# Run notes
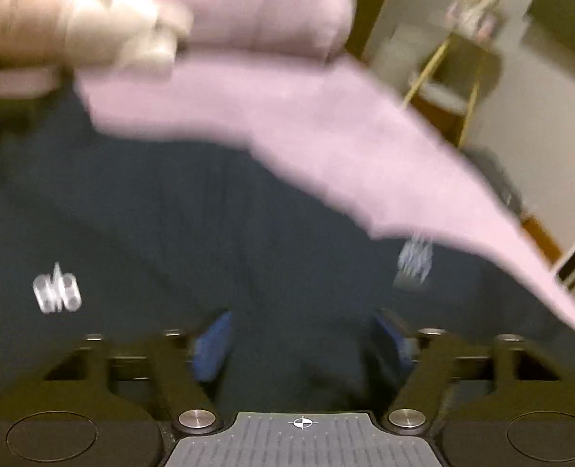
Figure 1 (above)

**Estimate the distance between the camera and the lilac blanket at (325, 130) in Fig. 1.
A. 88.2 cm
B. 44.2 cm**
B. 44.2 cm

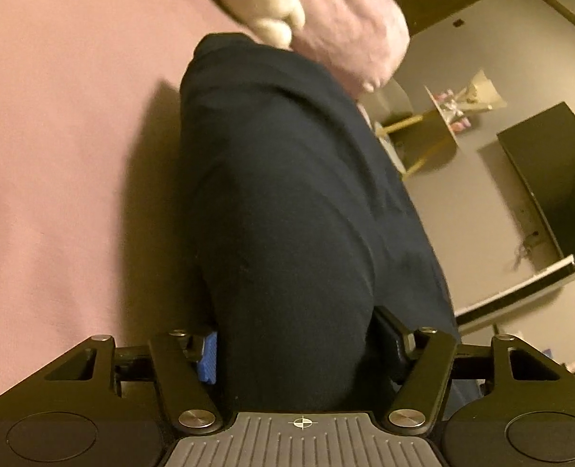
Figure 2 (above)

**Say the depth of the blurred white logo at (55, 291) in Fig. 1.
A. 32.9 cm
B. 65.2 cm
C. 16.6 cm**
C. 16.6 cm

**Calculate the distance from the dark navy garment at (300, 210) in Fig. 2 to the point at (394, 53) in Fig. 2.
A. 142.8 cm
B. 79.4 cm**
B. 79.4 cm

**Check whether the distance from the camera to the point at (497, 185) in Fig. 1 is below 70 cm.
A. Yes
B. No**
B. No

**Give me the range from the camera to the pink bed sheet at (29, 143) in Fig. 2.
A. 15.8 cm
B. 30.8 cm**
A. 15.8 cm

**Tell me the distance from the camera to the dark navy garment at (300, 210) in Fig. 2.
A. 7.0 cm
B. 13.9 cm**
B. 13.9 cm

